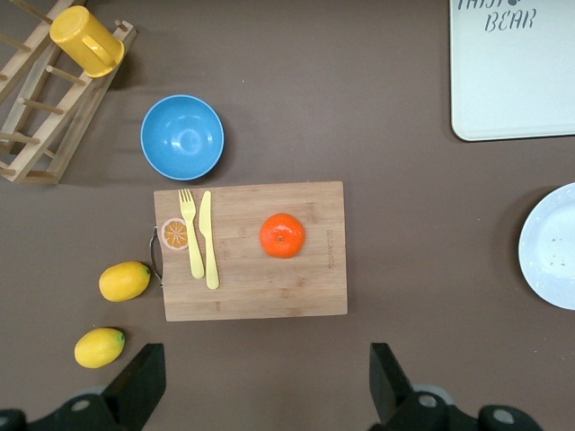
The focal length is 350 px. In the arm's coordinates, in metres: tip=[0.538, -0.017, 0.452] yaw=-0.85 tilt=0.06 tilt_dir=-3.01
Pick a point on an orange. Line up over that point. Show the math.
Orange: at (282, 233)
Going straight down, the gripper lands at: (292, 223)
Gap right in the picture ≈ -0.015 m
Gap up in the picture ≈ -0.013 m
Picture right, in the arm's axes = (cos(yaw), sin(yaw)) = (cos(-0.85), sin(-0.85)) = (0.660, -0.751)
Picture up, in the arm's axes = (-sin(yaw), cos(yaw)) = (0.751, 0.660)
Move = gap right × picture right + gap up × picture up = -0.015 × (0.660, -0.751) + (-0.013) × (0.751, 0.660) = (-0.020, 0.003) m
Target = tip + move = (0.538, -0.017) + (-0.020, 0.003) = (0.518, -0.014) m
Distance to move = √((-0.020)² + 0.003²) = 0.02022 m
Lined up before moving (within 0.02 m)? 0.02022 ≥ 0.02, so no
